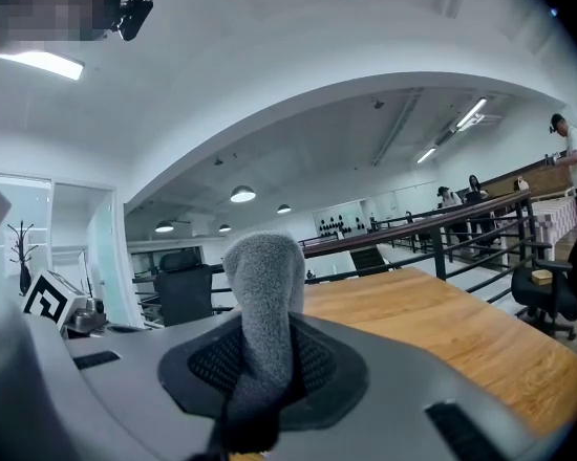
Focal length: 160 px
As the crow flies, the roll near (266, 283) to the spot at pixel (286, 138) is 12.2 ft.
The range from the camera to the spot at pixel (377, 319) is 1.5 ft.
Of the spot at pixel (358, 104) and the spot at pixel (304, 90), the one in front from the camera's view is the spot at pixel (304, 90).
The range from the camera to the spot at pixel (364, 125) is 10.2 ft.
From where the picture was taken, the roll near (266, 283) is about 0.3 ft away.
